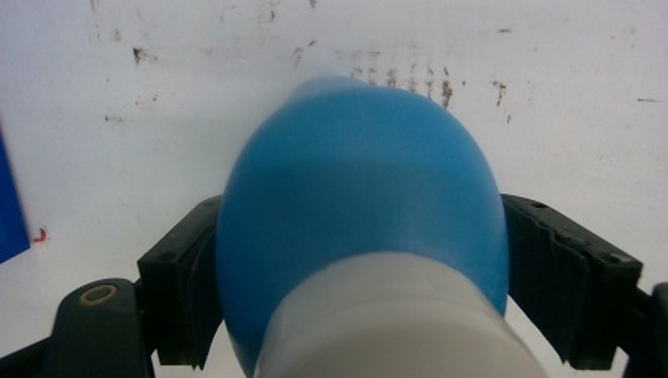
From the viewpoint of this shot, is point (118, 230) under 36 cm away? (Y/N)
Y
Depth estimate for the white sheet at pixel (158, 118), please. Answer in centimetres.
Roughly 20.3 cm.
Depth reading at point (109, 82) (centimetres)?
Around 19.5 cm.
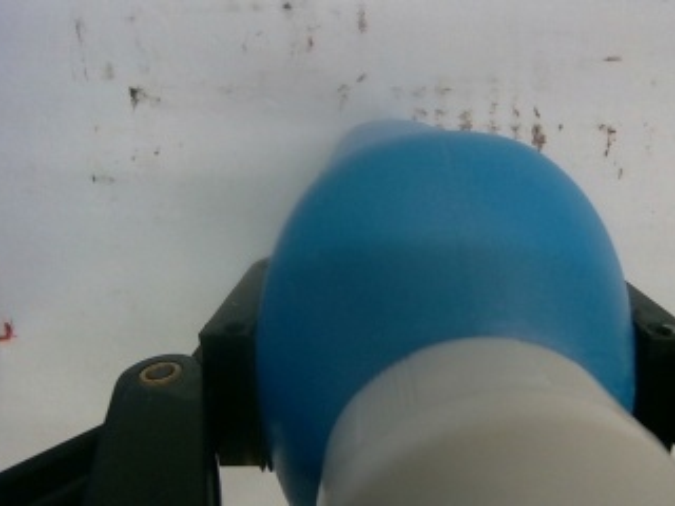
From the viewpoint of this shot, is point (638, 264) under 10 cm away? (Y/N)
N
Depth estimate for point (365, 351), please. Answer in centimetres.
Roughly 6.8 cm.
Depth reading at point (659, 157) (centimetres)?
Around 20.2 cm.
